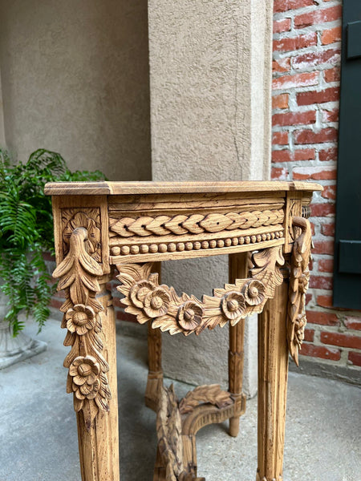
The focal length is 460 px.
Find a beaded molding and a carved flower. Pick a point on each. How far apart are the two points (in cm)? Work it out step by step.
Beaded molding: at (192, 244), depth: about 78.5 cm
Carved flower: at (85, 377), depth: about 73.0 cm
Gap across the image: about 27.0 cm
Depth gap = 78.5 - 73.0 = 5.5 cm
Total distance = sqrt(gap across the image^2 + depth gap^2) = sqrt(27.0^2 + 5.5^2) = 27.6 cm
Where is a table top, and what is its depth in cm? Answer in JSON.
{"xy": [175, 187], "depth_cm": 72.2}
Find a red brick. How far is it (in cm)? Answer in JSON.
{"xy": [318, 16], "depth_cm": 153.7}
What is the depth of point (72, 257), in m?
0.703
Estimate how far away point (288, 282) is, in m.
0.962
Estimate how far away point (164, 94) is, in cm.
152.2
